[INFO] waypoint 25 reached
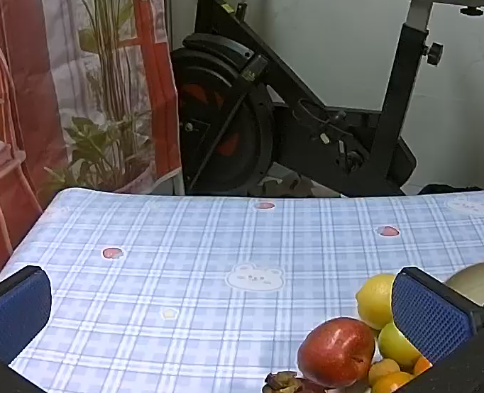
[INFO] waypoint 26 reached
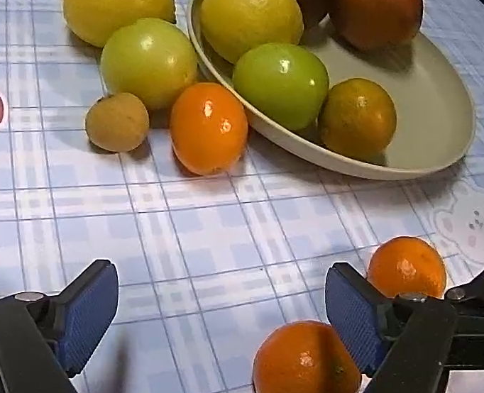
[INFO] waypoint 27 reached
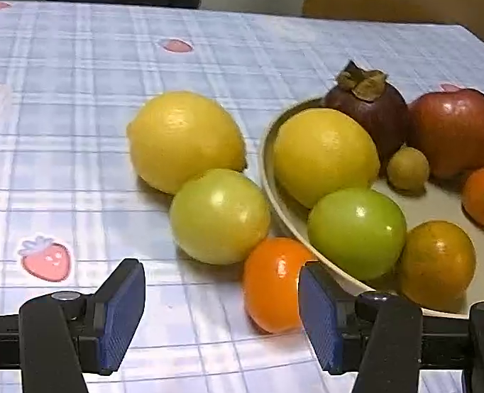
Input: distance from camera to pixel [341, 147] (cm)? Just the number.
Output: 27.3
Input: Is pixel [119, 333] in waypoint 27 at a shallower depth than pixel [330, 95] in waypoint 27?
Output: Yep
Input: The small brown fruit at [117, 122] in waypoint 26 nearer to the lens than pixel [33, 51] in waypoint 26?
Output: Yep
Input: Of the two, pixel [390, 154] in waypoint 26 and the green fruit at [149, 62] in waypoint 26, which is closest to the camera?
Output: green fruit at [149, 62] in waypoint 26
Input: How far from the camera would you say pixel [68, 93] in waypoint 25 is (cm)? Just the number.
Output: 116.0
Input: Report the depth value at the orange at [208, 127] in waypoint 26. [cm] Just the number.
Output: 23.4
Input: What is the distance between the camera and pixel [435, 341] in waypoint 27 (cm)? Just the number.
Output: 9.5
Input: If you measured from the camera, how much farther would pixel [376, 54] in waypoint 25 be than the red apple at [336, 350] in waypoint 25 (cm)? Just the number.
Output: 108.1
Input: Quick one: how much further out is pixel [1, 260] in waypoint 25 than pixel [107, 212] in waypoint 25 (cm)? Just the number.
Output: 33.1
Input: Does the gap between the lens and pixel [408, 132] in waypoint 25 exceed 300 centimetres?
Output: Nope
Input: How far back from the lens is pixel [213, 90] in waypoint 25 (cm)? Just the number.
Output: 148.4
